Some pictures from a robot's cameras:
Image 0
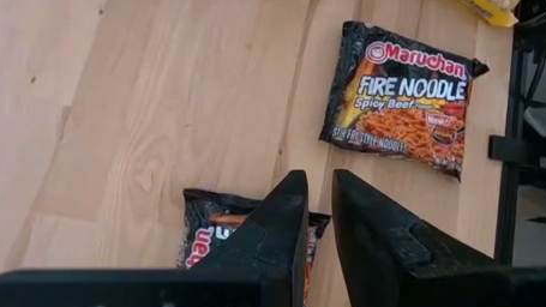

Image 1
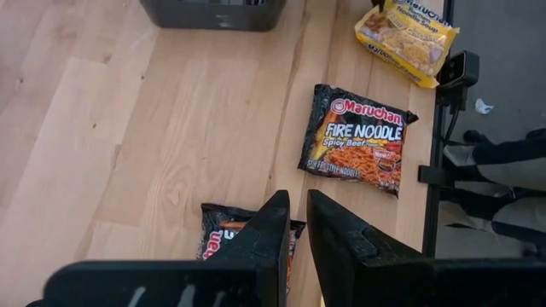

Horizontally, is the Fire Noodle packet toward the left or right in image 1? Right
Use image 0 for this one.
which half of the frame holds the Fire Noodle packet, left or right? Right
